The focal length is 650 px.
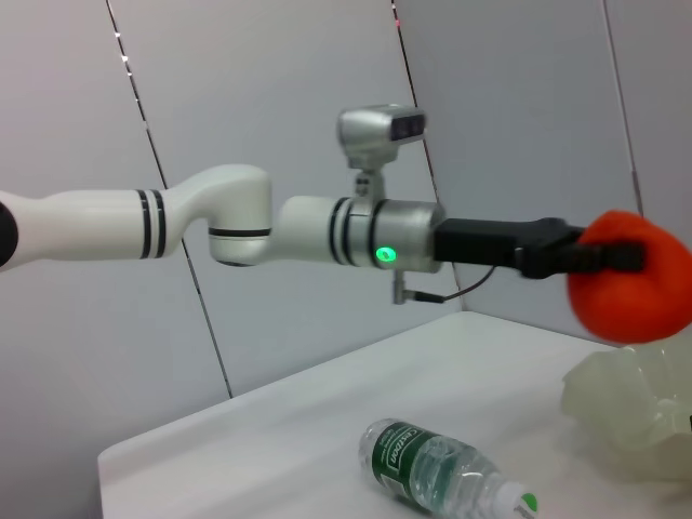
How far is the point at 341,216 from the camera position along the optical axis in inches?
21.85

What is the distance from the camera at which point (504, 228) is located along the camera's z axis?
0.502 metres

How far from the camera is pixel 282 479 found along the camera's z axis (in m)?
0.673

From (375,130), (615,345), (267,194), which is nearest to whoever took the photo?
(375,130)

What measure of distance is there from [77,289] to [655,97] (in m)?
0.725

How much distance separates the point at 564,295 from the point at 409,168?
32.6 centimetres

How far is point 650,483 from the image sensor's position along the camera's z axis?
51.6 cm

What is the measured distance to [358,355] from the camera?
997mm

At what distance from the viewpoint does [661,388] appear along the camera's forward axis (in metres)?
0.623

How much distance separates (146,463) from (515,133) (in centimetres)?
61.2

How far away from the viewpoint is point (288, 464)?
0.703m

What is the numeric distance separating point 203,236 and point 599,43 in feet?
1.857

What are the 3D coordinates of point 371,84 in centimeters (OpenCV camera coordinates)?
(2.8, -26.9, 100.2)

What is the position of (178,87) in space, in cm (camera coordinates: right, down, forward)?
(-24.0, -24.0, 90.7)

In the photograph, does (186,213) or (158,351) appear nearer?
(186,213)

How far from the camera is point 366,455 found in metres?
0.591

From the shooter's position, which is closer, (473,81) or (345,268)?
(473,81)
